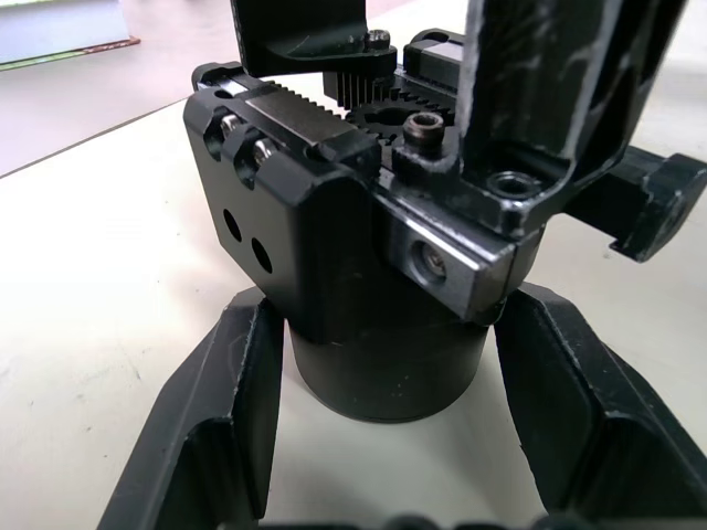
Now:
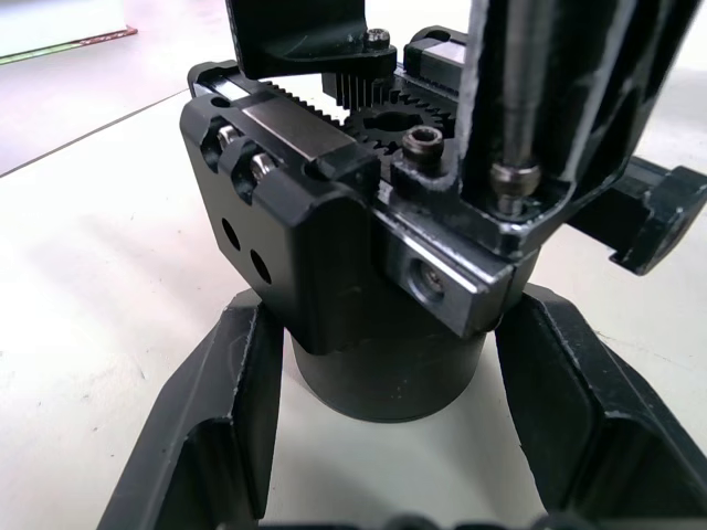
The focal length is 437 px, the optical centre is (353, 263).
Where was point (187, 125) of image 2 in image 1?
[190, 116]
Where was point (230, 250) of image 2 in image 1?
[231, 242]
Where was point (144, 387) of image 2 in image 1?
[139, 387]
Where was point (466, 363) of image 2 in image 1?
[467, 361]
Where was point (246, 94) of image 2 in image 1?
[249, 89]
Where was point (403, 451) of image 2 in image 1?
[403, 453]
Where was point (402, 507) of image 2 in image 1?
[402, 508]
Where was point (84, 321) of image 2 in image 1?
[80, 322]
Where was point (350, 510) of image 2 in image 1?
[349, 513]
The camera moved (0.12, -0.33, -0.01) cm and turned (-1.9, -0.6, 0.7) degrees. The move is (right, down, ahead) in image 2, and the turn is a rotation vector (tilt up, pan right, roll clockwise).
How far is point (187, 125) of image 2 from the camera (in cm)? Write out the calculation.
Match in image 1: (190, 116)
Lens distortion: small
With the camera's turn undone = (190, 116) rotated by (1.9, 0.6, -0.7) degrees = (191, 102)
Shift in y = 102 - 125 = -23 px
Pixels from centre = 102 - 263 = -161 px
Depth = (focal length · move down - pixels from centre · move ahead) / shift = (437 · (-0.33) - (-161) · (-0.01)) / (-23) = (-144.21 - 1.61) / (-23) = -145.82 / (-23) = 6.3 cm
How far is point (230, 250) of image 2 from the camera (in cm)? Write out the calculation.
Match in image 1: (231, 242)
Lens distortion: small
With the camera's turn undone = (231, 242) rotated by (1.9, 0.6, -0.7) degrees = (235, 229)
Shift in y = 229 - 250 = -21 px
Pixels from centre = 229 - 263 = -34 px
Depth = (focal length · move down - pixels from centre · move ahead) / shift = (437 · (-0.33) - (-34) · (-0.01)) / (-21) = (-144.21 - 0.34) / (-21) = -144.55 / (-21) = 6.9 cm
